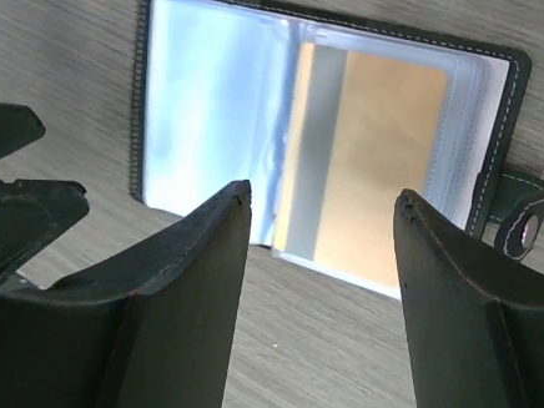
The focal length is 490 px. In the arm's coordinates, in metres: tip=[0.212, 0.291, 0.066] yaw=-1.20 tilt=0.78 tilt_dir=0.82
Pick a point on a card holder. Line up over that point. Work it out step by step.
Card holder: pixel (340, 111)
Where the gripper would land: (359, 170)
Gap right in the picture ≈ -0.007 m
Gap up in the picture ≈ 0.022 m
Picture right, in the arm's axes = (cos(yaw), sin(yaw)) = (cos(-1.20), sin(-1.20)) = (0.362, -0.932)
Picture up, in the arm's axes = (-sin(yaw), cos(yaw)) = (0.932, 0.362)
Move = gap right * picture right + gap up * picture up = -0.007 * (0.362, -0.932) + 0.022 * (0.932, 0.362) = (0.018, 0.014) m
Goal = tip + move = (0.212, 0.291) + (0.018, 0.014) = (0.230, 0.305) m
Length of the move = sqrt(0.018^2 + 0.014^2) = 0.023 m
Lined up before the move (within 0.02 m)? 0.023 >= 0.02, so no
